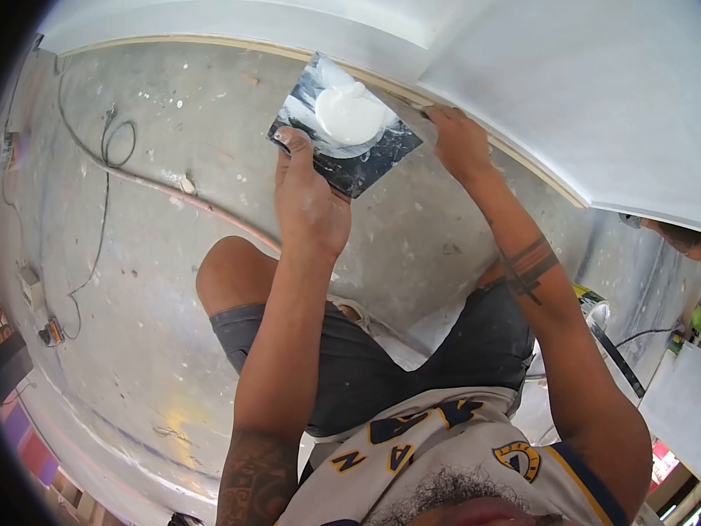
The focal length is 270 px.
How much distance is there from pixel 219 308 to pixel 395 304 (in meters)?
0.431

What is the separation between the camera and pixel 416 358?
686mm

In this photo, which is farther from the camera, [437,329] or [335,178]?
[437,329]

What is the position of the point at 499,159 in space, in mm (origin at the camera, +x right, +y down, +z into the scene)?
(368, -261, 564)

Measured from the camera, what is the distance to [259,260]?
32.7 cm

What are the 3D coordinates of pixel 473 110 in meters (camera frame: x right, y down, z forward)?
(0.229, -0.294, 0.416)

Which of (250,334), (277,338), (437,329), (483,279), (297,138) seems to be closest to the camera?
(297,138)

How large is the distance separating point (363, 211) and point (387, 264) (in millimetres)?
135

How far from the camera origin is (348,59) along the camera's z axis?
1.286ft

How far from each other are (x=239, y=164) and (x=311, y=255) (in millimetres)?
417

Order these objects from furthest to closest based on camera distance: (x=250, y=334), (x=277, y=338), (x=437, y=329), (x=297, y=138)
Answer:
(x=437, y=329), (x=250, y=334), (x=277, y=338), (x=297, y=138)

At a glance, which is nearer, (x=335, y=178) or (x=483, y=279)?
(x=335, y=178)

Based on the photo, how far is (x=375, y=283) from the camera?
2.036 feet

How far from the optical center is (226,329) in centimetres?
31.7

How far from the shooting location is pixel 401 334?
65.9 cm

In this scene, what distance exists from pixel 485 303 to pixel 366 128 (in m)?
0.439

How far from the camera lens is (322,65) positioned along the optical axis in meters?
0.213

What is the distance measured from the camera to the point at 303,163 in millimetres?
229

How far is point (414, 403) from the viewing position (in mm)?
366

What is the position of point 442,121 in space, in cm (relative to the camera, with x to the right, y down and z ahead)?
(13.4, -21.4, 34.9)

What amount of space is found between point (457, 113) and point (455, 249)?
1.157 ft

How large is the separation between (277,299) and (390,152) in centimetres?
19.2

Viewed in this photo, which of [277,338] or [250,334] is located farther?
[250,334]
